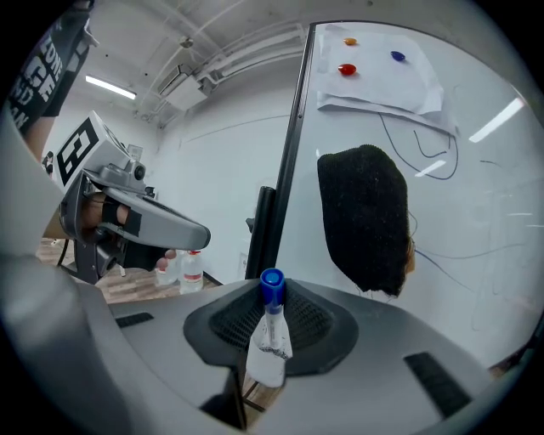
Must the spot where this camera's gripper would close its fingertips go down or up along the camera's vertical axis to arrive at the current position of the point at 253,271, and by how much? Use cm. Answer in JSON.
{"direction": "down", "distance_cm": 2.5}

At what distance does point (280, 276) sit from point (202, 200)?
1.827 meters

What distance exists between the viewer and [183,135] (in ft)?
6.805

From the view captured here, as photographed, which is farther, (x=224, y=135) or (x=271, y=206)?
(x=224, y=135)

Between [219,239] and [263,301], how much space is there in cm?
150.7

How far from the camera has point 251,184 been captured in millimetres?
1297

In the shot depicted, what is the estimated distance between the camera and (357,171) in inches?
3.57

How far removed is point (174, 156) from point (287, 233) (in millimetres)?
3143

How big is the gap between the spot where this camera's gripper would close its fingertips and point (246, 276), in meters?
0.084

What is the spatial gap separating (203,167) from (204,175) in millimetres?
133

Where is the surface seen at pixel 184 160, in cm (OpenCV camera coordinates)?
(-160.2, -101.6, 193.7)

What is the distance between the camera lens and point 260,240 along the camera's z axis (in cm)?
16.9

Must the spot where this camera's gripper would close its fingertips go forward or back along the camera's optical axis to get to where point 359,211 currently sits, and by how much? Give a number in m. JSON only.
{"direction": "back", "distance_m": 0.018}

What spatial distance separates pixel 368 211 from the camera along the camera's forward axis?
0.276 feet

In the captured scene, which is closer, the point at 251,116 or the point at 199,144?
the point at 251,116

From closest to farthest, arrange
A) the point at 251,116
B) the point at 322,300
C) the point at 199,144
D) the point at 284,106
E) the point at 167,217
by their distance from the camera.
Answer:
the point at 322,300, the point at 167,217, the point at 284,106, the point at 251,116, the point at 199,144

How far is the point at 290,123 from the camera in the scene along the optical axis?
164mm

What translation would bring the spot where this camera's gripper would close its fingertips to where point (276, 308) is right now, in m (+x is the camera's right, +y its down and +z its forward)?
(0.009, 0.028, -0.008)

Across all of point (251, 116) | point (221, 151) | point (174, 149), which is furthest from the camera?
point (174, 149)

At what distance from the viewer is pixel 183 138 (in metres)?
2.058

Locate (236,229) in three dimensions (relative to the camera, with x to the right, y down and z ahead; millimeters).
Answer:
(-398, 144, 1345)

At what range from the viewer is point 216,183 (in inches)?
59.91

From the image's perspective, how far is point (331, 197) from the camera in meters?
0.105

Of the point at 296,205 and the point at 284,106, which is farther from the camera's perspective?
the point at 284,106

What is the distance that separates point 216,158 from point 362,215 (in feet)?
6.118

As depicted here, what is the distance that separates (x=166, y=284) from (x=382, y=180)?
2.054 m

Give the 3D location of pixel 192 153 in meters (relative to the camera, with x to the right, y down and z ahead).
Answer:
(-1.379, -1.073, 1.841)
